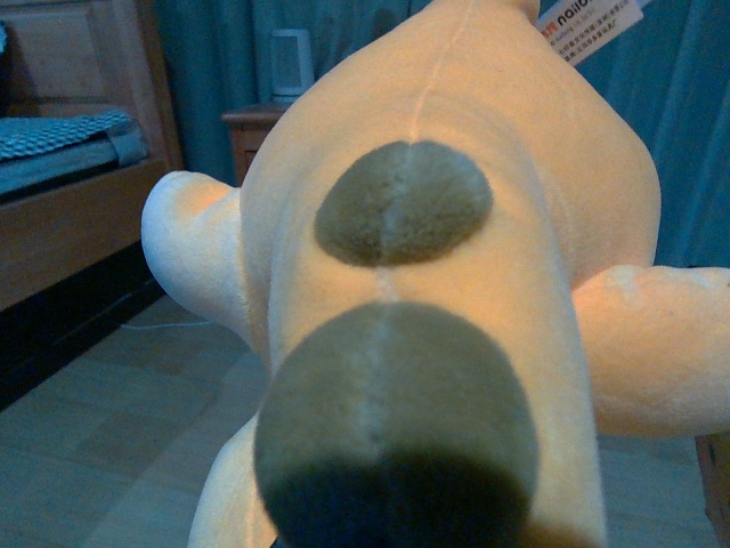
[request] camera to the surface at column 269, row 411 distance pls
(A) 3.2 cm
(B) 4.8 cm
(C) 7.1 cm
(D) 10.5 cm
[reply] C
[request] Give an estimate of the distance between the surface at column 269, row 411 and the surface at column 614, row 257.
(A) 17.7 cm
(B) 8.6 cm
[reply] B
[request] Calculate the distance from the surface at column 383, row 329 to the surface at column 631, row 420.
(A) 6.6 cm
(B) 4.2 cm
(C) 10.6 cm
[reply] A
[request] How far does the camera sit from the surface at column 580, row 242?
(A) 10.0 cm
(B) 7.0 cm
[reply] A
[request] Quick one: depth of the surface at column 383, row 329?
(A) 3.1 cm
(B) 6.7 cm
(C) 0.7 cm
(D) 1.5 cm
[reply] B
[request] Straight-line distance, the surface at column 580, row 242 to the surface at column 347, row 270?
(A) 2.3 cm
(B) 5.8 cm
(C) 3.7 cm
[reply] B
